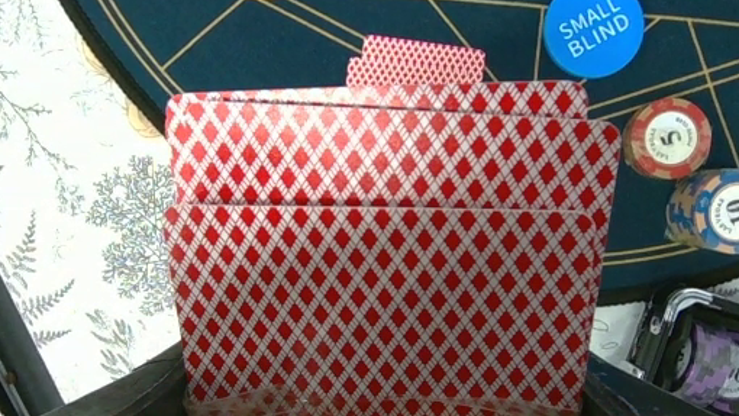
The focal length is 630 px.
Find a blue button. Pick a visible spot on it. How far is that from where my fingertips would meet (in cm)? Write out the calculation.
Where the fingertips would meet: at (379, 329), depth ≈ 14.9 cm
Blue button: at (596, 19), depth ≈ 31.5 cm
Ahead = object depth - fingertip depth = 31.5 - 14.9 = 16.6 cm
Right of the fingertips ≈ 10.8 cm
Down from the fingertips ≈ -13.5 cm
Distance = √(ahead² + right² + down²) = √(16.6² + 10.8² + (-13.5)²) = 24.0 cm
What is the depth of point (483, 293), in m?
0.094
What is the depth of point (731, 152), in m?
0.325
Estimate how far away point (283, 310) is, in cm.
9.7
